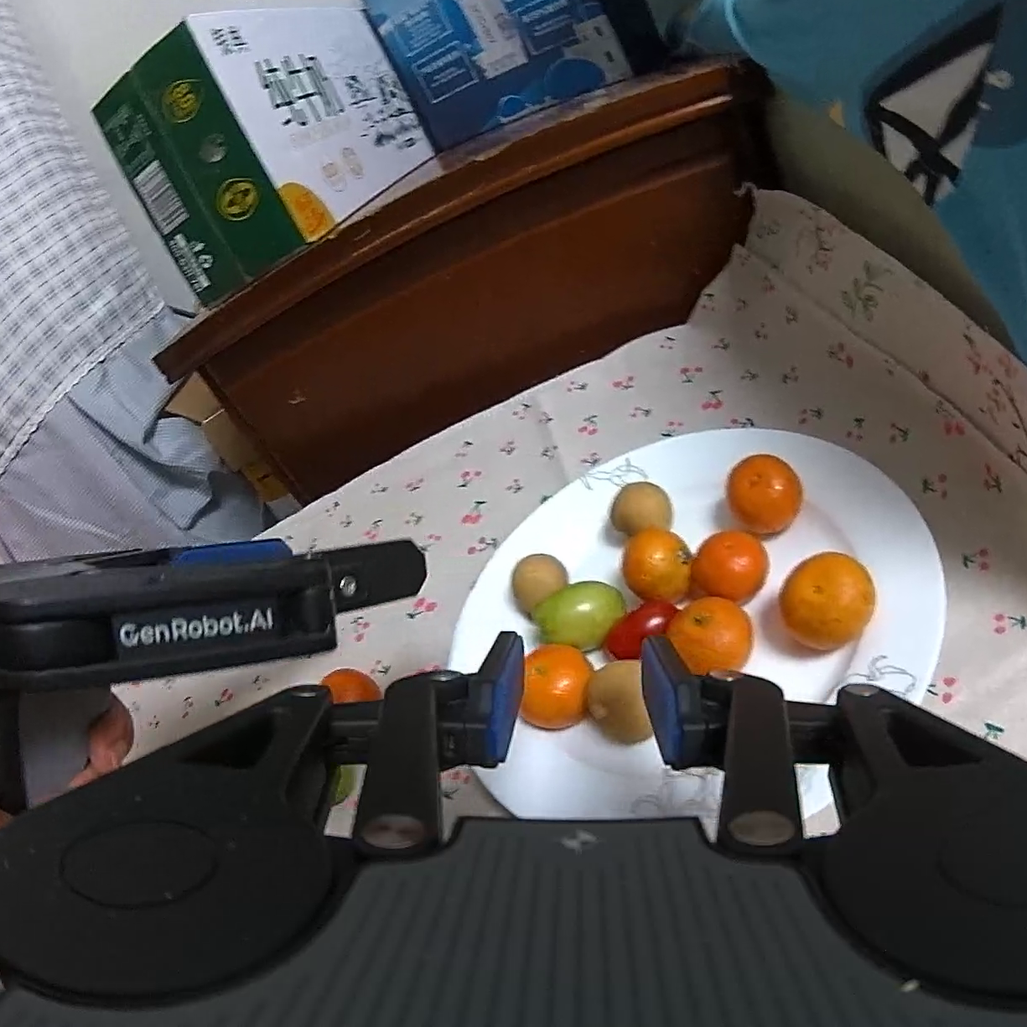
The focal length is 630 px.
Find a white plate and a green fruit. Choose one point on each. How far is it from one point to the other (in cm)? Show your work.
White plate: at (554, 775), depth ≈ 21.3 cm
Green fruit: at (578, 616), depth ≈ 24.4 cm
Difference in the image plane ≈ 5.5 cm
Depth difference = 24.4 − 21.3 = 3.1 cm
Total distance = √(difference in the image plane² + depth difference²) = √(5.5² + 3.1²) = 6.3 cm
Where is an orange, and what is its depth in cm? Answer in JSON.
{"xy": [829, 589], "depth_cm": 19.8}
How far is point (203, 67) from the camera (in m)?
0.28
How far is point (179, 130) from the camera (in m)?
0.30
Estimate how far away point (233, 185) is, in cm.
33.7
